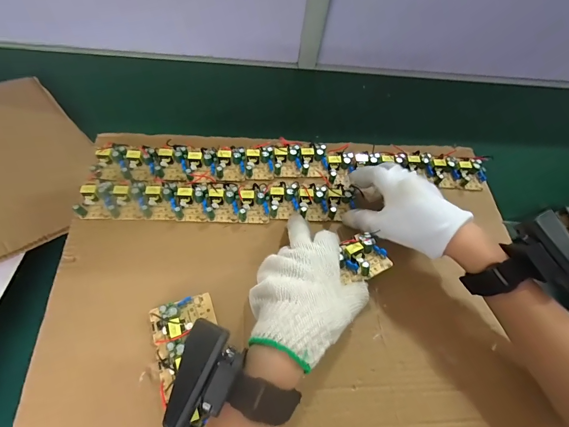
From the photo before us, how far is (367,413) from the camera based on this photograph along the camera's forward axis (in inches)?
11.98

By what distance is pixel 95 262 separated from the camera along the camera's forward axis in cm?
34.5

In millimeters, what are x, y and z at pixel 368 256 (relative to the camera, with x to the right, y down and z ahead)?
(87, 44, 344)

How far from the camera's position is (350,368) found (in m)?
0.32

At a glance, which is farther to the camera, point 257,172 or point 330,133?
point 330,133

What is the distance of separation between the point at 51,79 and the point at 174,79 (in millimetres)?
269

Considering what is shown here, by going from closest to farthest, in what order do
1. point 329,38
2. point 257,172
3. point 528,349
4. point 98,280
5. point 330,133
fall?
point 528,349 → point 98,280 → point 257,172 → point 329,38 → point 330,133

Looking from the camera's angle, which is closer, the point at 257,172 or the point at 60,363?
the point at 60,363

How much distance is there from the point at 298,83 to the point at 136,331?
688 millimetres

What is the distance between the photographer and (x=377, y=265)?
1.102ft

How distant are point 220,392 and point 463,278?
25.6 centimetres

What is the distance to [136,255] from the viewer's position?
353 millimetres

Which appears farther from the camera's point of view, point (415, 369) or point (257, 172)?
point (257, 172)

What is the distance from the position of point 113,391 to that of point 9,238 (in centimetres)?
31.2

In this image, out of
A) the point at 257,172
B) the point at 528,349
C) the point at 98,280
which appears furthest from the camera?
the point at 257,172

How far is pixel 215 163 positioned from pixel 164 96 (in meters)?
0.53

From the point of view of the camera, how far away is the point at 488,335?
1.129 ft

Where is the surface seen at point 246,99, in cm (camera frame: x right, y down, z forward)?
(-9.8, -29.7, 86.4)

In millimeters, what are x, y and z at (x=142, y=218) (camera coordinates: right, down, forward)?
(-159, 5, 373)

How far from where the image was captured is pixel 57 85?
2.509 ft

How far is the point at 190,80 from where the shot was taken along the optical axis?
84.2 cm

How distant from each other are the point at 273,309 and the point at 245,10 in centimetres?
78.9

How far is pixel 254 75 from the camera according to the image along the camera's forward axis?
841 millimetres
